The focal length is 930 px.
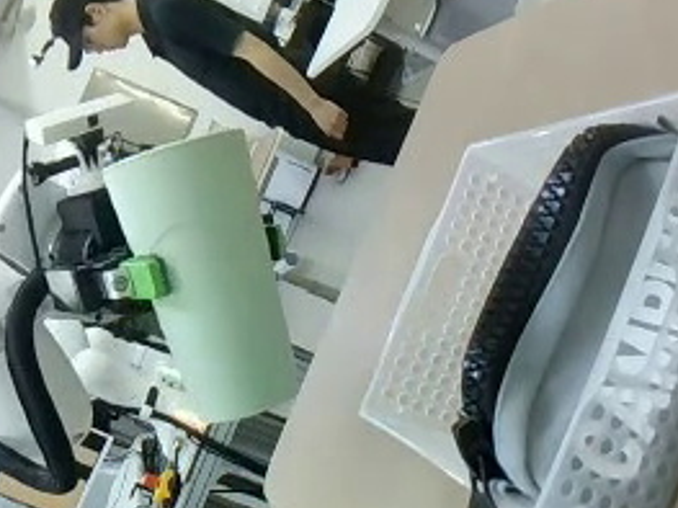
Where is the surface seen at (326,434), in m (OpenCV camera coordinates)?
(-0.013, 0.184, 0.940)

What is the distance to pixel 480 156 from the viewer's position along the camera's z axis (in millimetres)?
668

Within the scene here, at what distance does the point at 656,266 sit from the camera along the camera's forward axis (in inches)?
15.76

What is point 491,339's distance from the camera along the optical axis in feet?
1.405

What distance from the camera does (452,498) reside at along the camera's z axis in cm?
62.0

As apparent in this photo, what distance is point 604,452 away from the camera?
0.397 m

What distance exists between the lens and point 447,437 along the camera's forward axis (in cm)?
58.8

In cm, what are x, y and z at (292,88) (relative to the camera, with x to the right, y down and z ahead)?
(-12.3, -45.6, 253.9)

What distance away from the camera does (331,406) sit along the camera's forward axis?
955 mm

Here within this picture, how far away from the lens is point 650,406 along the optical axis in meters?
0.403

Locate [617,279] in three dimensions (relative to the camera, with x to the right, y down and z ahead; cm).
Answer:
(13.2, 1.0, 43.0)

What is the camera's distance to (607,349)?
393 mm
